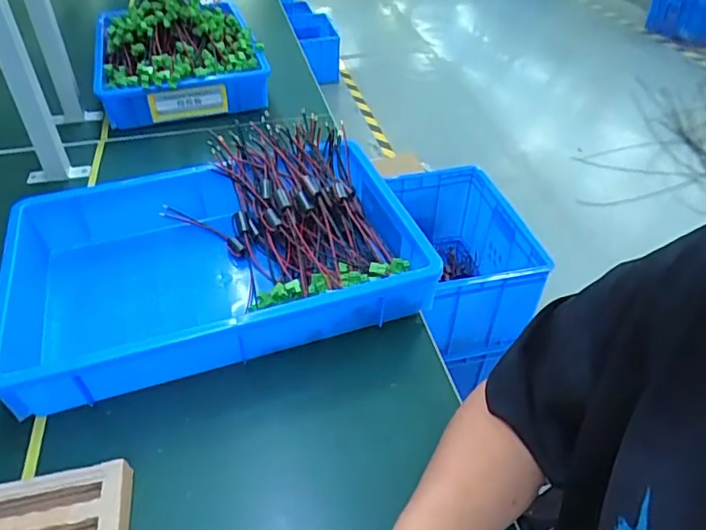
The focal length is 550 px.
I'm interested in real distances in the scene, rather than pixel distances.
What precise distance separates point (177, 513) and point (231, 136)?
42.0 centimetres

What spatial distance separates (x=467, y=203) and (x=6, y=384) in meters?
1.066

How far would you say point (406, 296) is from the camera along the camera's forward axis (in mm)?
561

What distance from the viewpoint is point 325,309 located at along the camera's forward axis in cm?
53.1

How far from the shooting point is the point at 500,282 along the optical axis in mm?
1046

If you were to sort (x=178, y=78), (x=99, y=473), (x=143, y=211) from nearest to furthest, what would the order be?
(x=99, y=473)
(x=143, y=211)
(x=178, y=78)

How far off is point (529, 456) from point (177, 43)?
0.752 metres

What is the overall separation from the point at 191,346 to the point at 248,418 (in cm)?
8.8

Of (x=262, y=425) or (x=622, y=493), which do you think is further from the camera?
(x=262, y=425)

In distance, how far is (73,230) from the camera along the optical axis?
659 millimetres

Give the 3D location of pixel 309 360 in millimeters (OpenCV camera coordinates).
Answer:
(-45, 99, 568)

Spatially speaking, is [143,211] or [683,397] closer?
[683,397]

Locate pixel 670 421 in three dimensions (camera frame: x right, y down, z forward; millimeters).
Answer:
(165, 81, 291)

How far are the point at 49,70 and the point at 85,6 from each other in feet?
2.805

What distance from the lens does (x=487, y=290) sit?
105.6 cm

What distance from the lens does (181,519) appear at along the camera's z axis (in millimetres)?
443

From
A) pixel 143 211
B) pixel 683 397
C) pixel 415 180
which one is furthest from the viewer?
pixel 415 180

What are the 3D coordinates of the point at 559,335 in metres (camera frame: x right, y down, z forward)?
(0.150, 0.051, 0.404)

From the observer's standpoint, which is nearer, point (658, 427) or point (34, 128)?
point (658, 427)

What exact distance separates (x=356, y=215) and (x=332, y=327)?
0.523 ft

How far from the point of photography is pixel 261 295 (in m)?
0.605

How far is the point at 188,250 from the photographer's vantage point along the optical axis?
0.672 metres

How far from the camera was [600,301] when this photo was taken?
1.204 feet
